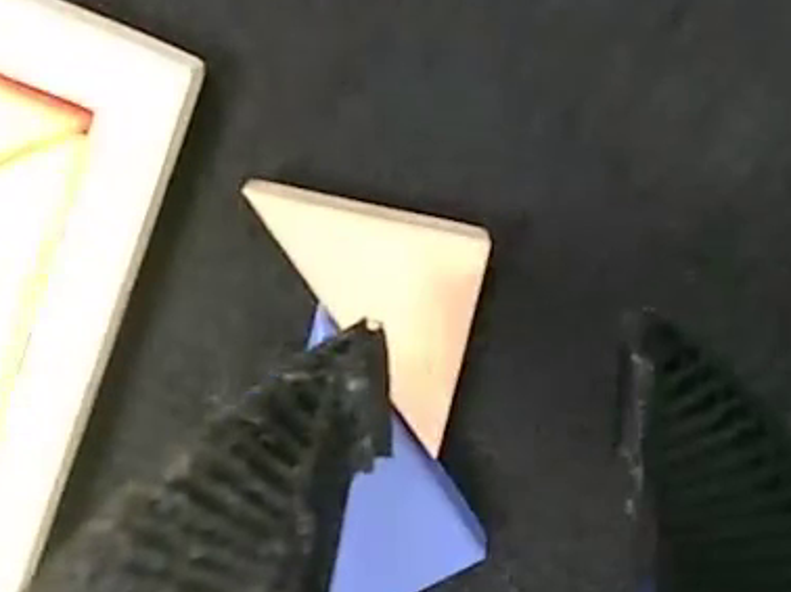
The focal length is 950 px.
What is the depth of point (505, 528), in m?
0.155
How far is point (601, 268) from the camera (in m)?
0.143
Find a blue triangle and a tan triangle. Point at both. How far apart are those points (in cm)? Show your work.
Blue triangle: at (413, 534), depth: about 15.0 cm
Tan triangle: at (404, 270), depth: about 13.6 cm
Offset across the image: about 4.2 cm
Depth offset = 15.0 - 13.6 = 1.4 cm
Distance = sqrt(offset across the image^2 + depth offset^2) = sqrt(4.2^2 + 1.4^2) = 4.4 cm
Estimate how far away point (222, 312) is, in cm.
14.3
